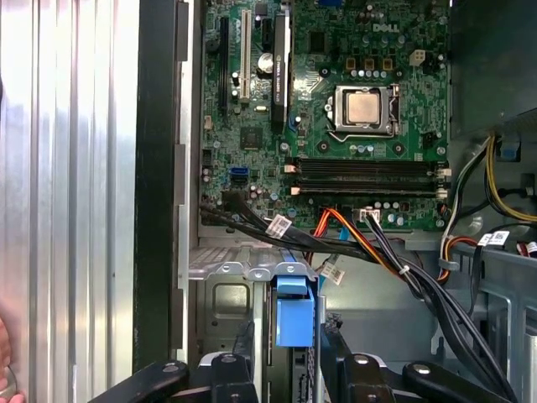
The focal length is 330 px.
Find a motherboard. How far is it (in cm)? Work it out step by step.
Position in the image: (252, 142)
Endpoints: (203, 115), (447, 115)
Size in the image = 447 - 203 = 244 px
Actual size: about 24.5 cm
Distance from the camera = focal length * actual size / size in the image = 330 * 24.5 / 244 = 33.1 cm
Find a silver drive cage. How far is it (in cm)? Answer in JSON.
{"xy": [225, 274], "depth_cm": 18.5}
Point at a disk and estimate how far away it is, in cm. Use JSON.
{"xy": [294, 306], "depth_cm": 18.6}
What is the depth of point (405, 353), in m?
0.35
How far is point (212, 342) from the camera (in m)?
0.34
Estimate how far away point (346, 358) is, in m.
0.11
